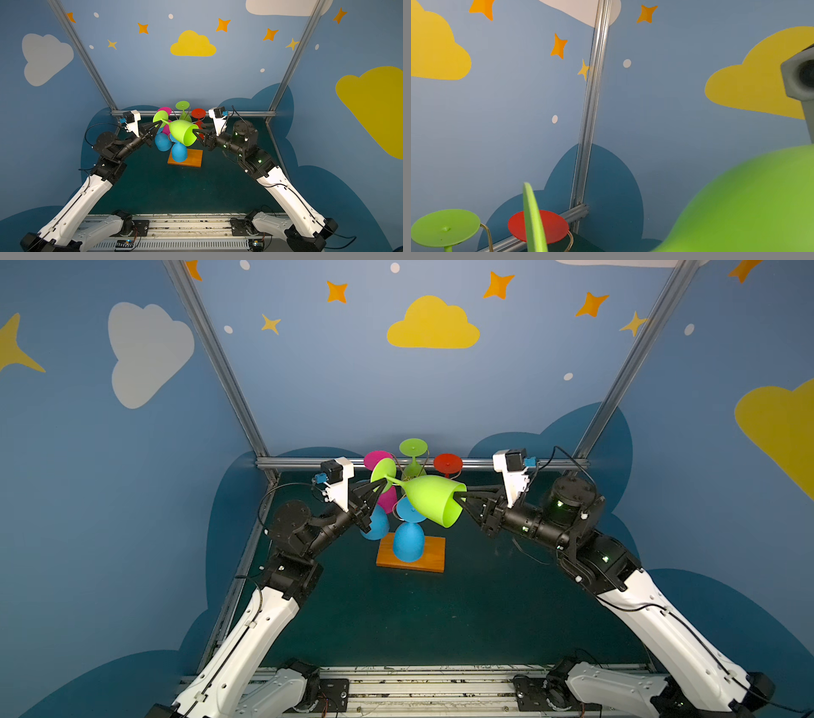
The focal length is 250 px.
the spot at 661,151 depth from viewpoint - 81.3 cm
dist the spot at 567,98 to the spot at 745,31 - 46.4 cm
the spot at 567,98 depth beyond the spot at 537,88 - 12.4 cm
